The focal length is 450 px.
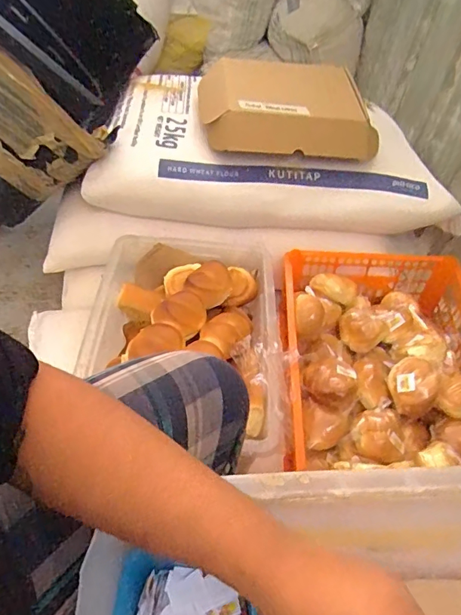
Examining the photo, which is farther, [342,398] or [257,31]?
[257,31]

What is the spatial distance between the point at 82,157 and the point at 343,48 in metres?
1.068

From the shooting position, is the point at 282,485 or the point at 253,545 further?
the point at 282,485

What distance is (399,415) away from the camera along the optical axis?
673mm

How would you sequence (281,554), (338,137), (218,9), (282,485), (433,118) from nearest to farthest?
(281,554)
(282,485)
(338,137)
(433,118)
(218,9)

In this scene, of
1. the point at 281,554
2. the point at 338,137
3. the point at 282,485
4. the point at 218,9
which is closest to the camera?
the point at 281,554

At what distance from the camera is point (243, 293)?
797mm

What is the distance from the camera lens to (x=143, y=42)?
1.110 m

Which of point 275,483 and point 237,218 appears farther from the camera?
point 237,218

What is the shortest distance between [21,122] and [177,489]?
68.2 cm

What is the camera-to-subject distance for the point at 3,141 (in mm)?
743

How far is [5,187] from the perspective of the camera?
2.758 feet

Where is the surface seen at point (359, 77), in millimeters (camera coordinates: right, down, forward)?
(414, -739, 1444)

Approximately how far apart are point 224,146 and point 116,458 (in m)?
0.673

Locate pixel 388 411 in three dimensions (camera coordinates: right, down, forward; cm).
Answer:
(23.9, 15.7, 67.9)

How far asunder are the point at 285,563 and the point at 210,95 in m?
0.841

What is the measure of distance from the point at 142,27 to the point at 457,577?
1.202m

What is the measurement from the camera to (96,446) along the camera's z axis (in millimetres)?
267

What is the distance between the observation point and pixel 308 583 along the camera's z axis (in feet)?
0.766

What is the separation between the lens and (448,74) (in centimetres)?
97.7

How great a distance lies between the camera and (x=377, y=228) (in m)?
0.878

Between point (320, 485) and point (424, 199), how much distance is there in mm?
674

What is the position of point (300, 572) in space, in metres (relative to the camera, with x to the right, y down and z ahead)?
(0.037, 0.140, 0.237)
